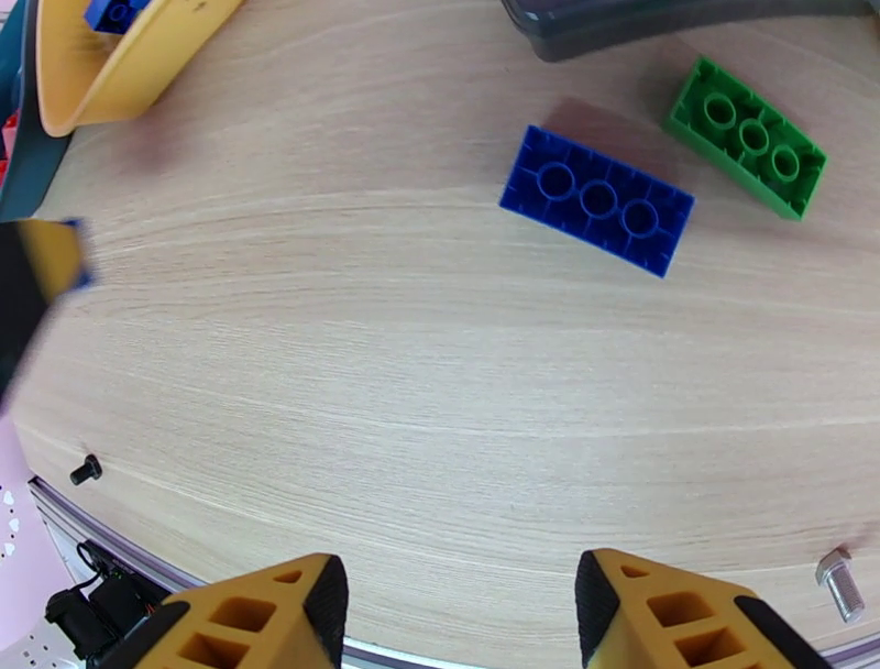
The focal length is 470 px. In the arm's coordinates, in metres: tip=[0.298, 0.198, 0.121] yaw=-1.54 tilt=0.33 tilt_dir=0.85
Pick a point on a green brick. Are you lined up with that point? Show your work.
Green brick: at (719, 117)
Going straight down, the gripper lands at: (525, 396)
Gap right in the picture: about 0.076 m
Gap up in the picture: about 0.118 m
Picture right, in the arm's axes = (cos(yaw), sin(yaw)) = (cos(-1.54), sin(-1.54)) = (0.031, -1.000)
Picture up, in the arm's axes = (-sin(yaw), cos(yaw)) = (1.000, 0.031)
Move = gap right * picture right + gap up * picture up = 0.076 * (0.031, -1.000) + 0.118 * (1.000, 0.031) = (0.120, -0.072) m
Goal = tip + move = (0.298, 0.198) + (0.120, -0.072) = (0.418, 0.126) m
Distance to move = sqrt(0.120^2 + (-0.072)^2) = 0.140 m
Lined up (within 0.02 m)? 0.140 >= 0.02, so no
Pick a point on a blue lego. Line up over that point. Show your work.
Blue lego: at (572, 189)
Going straight down, the gripper lands at: (525, 396)
Gap right in the picture: about 0.018 m
Gap up in the picture: about 0.084 m
Picture right, in the arm's axes = (cos(yaw), sin(yaw)) = (cos(-1.54), sin(-1.54)) = (0.031, -1.000)
Picture up, in the arm's axes = (-sin(yaw), cos(yaw)) = (1.000, 0.031)
Move = gap right * picture right + gap up * picture up = 0.018 * (0.031, -1.000) + 0.084 * (1.000, 0.031) = (0.085, -0.015) m
Goal = tip + move = (0.298, 0.198) + (0.085, -0.015) = (0.383, 0.183) m
Distance to move = sqrt(0.085^2 + (-0.015)^2) = 0.086 m
Lined up already (within 0.02 m)? 0.086 >= 0.02, so no
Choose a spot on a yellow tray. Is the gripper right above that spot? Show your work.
Yellow tray: at (166, 29)
Going straight down, the gripper lands at: (525, 396)
Gap right in the picture: about -0.156 m
Gap up in the picture: about 0.181 m
Picture right, in the arm's axes = (cos(yaw), sin(yaw)) = (cos(-1.54), sin(-1.54)) = (0.031, -1.000)
Picture up, in the arm's axes = (-sin(yaw), cos(yaw)) = (1.000, 0.031)
Move = gap right * picture right + gap up * picture up = -0.156 * (0.031, -1.000) + 0.181 * (1.000, 0.031) = (0.176, 0.162) m
Goal = tip + move = (0.298, 0.198) + (0.176, 0.162) = (0.474, 0.360) m
Distance to move = sqrt(0.176^2 + 0.162^2) = 0.239 m
Lined up (within 0.02 m)? 0.239 >= 0.02, so no
